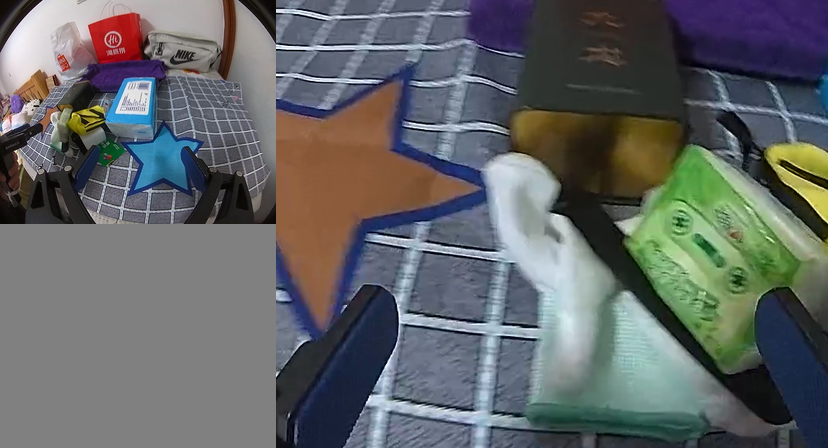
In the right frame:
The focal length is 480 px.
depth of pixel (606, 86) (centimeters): 20.5
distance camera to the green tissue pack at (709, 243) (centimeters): 17.1
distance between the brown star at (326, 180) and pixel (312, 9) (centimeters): 19.6
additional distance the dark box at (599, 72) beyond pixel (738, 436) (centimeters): 3.0
